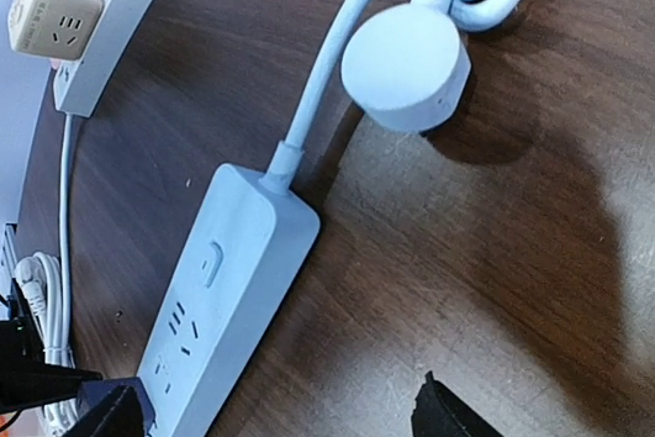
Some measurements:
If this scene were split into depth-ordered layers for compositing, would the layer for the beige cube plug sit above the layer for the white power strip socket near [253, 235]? no
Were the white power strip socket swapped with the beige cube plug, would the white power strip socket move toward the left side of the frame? yes
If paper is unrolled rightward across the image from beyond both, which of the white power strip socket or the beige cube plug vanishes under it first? the beige cube plug
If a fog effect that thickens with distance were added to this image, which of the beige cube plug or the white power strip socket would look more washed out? the beige cube plug
